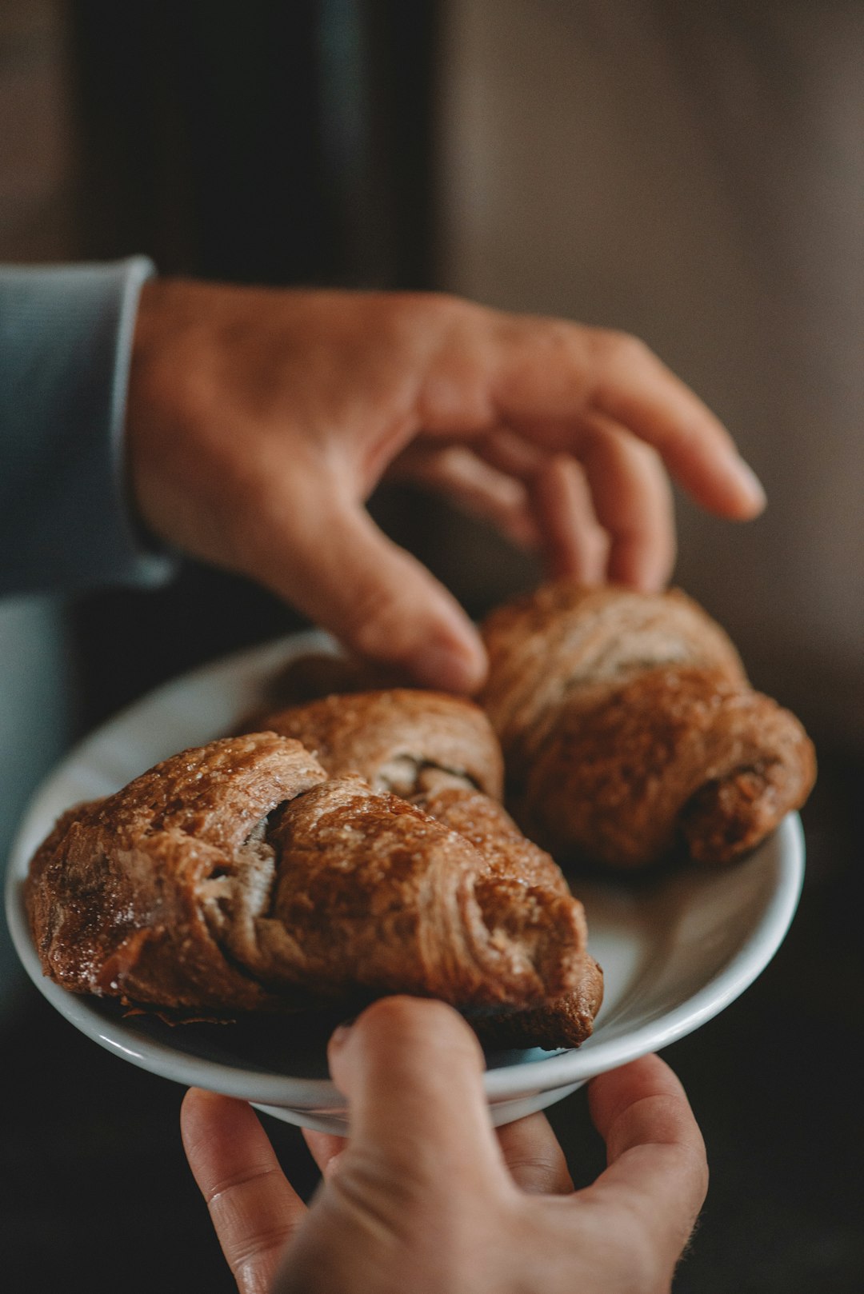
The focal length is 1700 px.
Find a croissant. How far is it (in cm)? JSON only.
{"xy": [286, 896], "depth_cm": 33.5}
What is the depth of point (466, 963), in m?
0.32
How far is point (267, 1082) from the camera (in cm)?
33.9
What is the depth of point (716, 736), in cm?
44.5
